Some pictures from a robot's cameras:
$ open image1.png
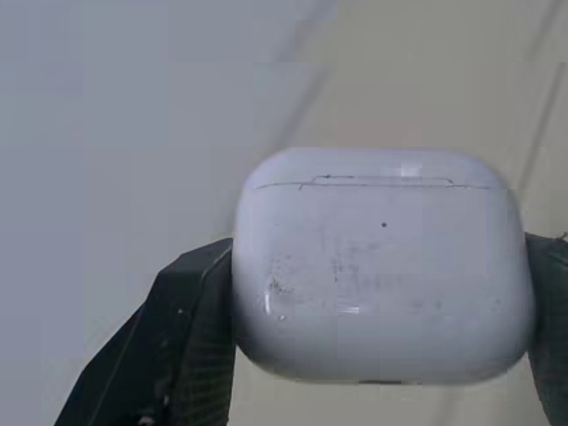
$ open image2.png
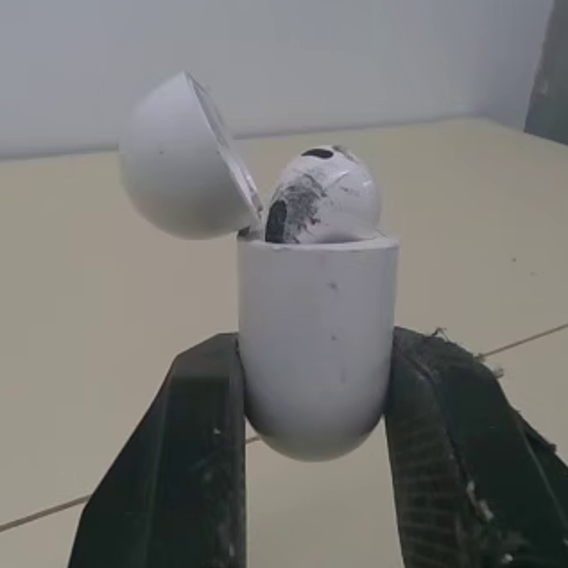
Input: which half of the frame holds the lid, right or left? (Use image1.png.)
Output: right
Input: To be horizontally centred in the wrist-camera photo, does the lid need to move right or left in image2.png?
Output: right
